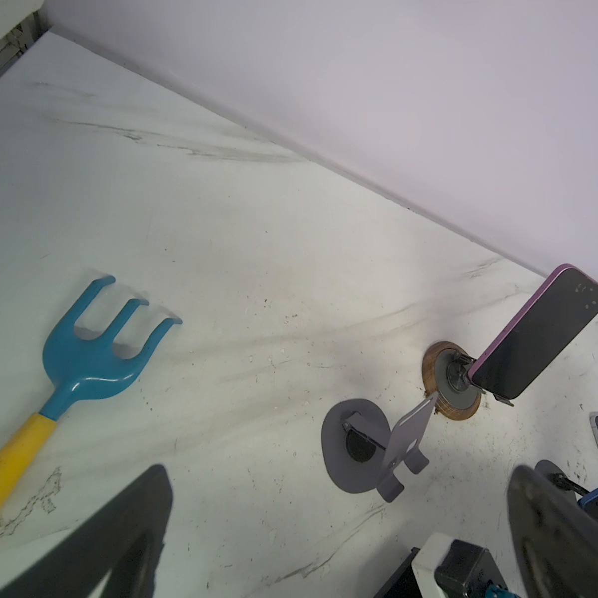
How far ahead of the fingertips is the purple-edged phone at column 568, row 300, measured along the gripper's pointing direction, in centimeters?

22.7 cm.

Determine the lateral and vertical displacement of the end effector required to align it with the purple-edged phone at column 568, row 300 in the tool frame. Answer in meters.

0.219 m right, 0.065 m down.

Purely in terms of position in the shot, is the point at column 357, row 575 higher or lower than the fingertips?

Lower.

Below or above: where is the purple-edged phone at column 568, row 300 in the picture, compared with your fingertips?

Above.

